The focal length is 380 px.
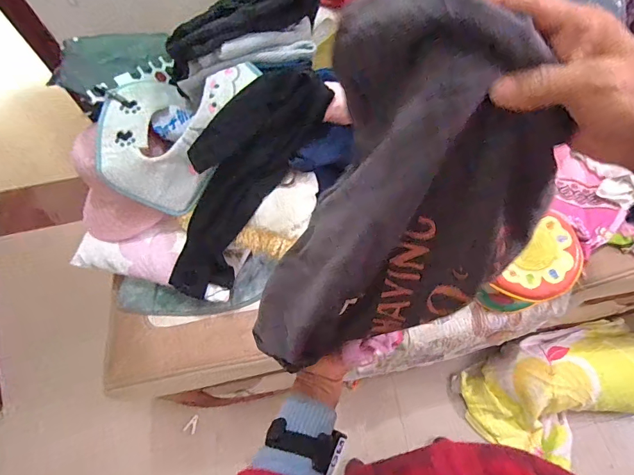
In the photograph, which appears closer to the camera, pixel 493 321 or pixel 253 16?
pixel 253 16

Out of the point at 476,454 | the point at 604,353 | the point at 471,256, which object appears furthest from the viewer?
the point at 604,353

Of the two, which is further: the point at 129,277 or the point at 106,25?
the point at 106,25

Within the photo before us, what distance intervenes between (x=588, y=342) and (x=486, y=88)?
1.27 metres

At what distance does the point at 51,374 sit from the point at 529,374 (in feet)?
5.71

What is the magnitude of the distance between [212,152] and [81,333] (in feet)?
4.42

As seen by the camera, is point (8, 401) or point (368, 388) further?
point (8, 401)

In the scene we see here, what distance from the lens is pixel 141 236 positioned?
87.0 centimetres

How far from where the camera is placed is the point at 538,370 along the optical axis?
1.05 meters

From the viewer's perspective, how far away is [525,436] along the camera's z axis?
1109mm

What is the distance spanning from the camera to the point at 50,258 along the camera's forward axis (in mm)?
1757

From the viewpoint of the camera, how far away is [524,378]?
1063 mm

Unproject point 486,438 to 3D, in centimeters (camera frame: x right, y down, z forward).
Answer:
(53.4, 63.1, 113.5)

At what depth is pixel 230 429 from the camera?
128.2cm

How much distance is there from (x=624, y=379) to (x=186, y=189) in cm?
129.6

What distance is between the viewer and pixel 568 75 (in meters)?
0.20

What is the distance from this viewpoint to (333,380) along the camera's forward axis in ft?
1.48

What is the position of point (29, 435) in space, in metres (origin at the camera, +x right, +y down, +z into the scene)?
(-1.019, 0.711, 1.440)

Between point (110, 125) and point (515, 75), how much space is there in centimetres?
84.1

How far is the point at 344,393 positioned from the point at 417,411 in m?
0.24

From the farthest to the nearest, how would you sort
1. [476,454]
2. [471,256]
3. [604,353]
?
[604,353] > [476,454] > [471,256]

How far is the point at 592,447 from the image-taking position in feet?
3.65

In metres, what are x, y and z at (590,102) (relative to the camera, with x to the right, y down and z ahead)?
(0.156, -0.077, 0.200)
